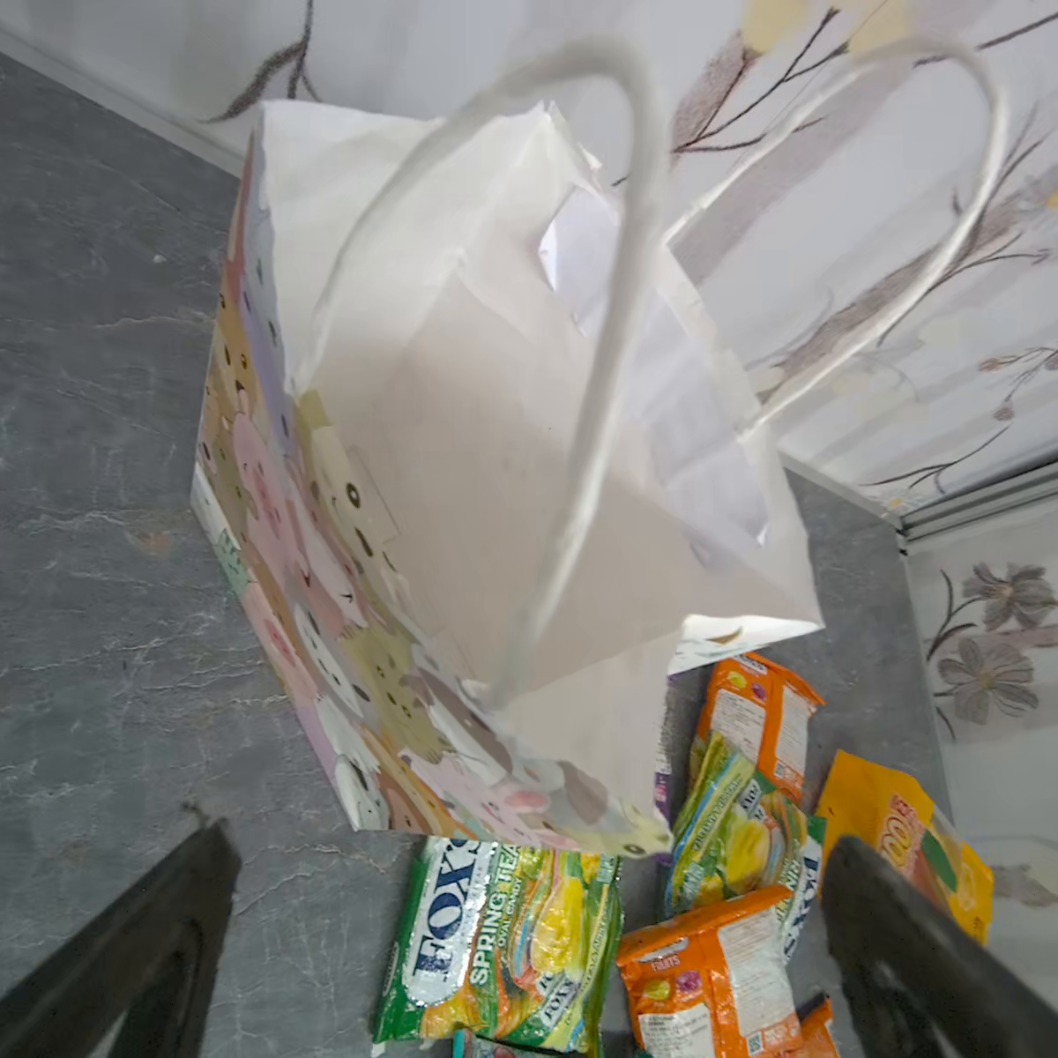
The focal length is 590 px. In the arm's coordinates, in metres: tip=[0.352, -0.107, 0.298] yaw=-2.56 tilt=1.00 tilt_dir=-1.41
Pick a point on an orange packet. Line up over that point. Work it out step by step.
Orange packet: at (704, 975)
Spot straight below the gripper: (232, 818)
Offset right in the image ≈ 0.300 m
Offset up in the image ≈ -0.093 m
Image right, in the arm's axes = (cos(yaw), sin(yaw)) = (cos(-2.56), sin(-2.56)) = (-0.836, -0.549)
Image up, in the arm's axes = (-sin(yaw), cos(yaw)) = (0.549, -0.836)
Move = offset right × image right + offset up × image up = 0.300 × (-0.836, -0.549) + (-0.093) × (0.549, -0.836) = (-0.302, -0.087) m
Target = tip + move = (0.352, -0.107) + (-0.302, -0.087) = (0.050, -0.194) m
Distance to move = √((-0.302)² + (-0.087)²) = 0.314 m
Lined up to begin with (within 0.02 m)? 0.314 ≥ 0.02, so no
